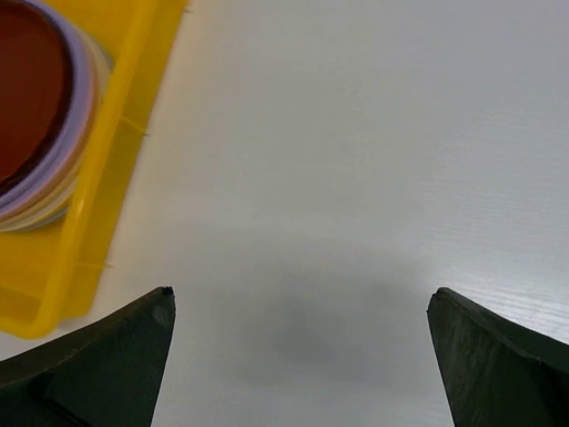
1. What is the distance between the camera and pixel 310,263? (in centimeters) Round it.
34 centimeters
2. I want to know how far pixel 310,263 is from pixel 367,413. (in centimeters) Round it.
12 centimeters
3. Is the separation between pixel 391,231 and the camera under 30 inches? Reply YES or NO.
YES
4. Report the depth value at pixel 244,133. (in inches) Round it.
15 inches
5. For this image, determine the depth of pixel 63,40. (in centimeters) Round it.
36 centimeters
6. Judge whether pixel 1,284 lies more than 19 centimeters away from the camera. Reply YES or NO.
YES
